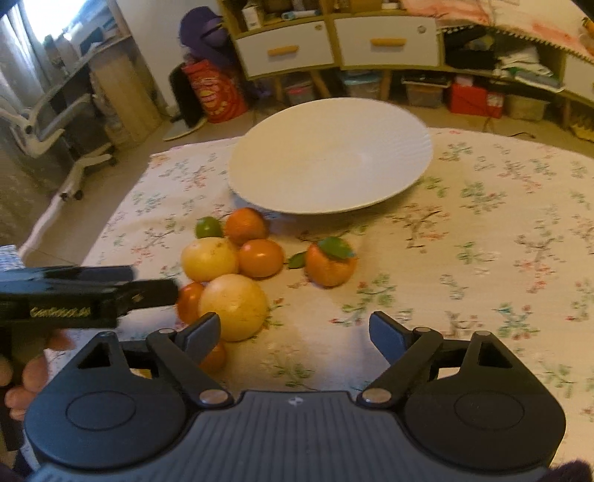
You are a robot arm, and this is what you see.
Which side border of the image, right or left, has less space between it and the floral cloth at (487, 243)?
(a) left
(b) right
b
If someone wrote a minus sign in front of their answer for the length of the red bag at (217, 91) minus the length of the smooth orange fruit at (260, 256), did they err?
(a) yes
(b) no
a
